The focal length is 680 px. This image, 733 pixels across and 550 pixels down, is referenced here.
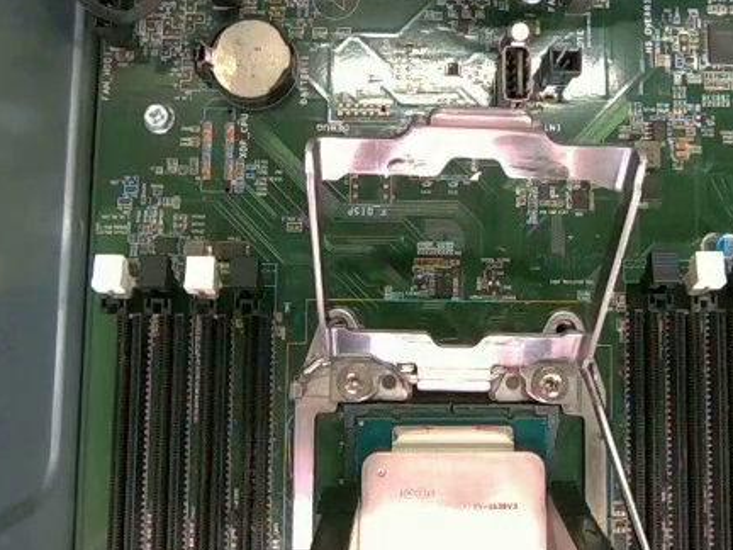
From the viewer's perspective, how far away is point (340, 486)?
0.158m

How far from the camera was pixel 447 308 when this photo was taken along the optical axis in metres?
0.166

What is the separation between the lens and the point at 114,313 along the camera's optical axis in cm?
15.9

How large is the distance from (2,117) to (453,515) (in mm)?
129

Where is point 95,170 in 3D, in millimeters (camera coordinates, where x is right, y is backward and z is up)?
(-68, -173, 26)

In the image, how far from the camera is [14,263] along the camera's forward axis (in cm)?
14.6

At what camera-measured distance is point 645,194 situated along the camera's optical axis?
0.537 ft

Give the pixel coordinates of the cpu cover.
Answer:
(469, 143)

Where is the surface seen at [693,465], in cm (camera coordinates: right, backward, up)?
(7.8, -15.8, -4.6)

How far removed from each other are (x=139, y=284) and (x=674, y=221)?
12.9cm

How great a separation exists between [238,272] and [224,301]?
0.049 ft

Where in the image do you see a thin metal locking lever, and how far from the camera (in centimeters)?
[616, 460], 15.8 centimeters

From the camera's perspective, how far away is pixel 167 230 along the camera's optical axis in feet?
0.562

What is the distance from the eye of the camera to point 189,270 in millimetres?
152

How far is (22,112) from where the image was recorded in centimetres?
14.7

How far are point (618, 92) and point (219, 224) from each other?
10.7cm
